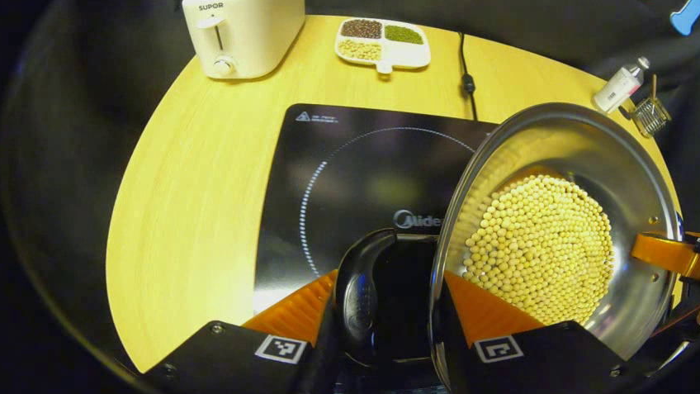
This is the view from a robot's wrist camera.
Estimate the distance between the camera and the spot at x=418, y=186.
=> Approximately 220 mm.
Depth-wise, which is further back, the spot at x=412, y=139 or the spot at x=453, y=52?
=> The spot at x=453, y=52.
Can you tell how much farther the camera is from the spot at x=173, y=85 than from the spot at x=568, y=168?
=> Approximately 121 mm.
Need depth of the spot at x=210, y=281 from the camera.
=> Approximately 218 mm.
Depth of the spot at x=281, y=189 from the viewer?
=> Approximately 211 mm.
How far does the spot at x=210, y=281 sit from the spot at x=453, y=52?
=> Approximately 513 mm.
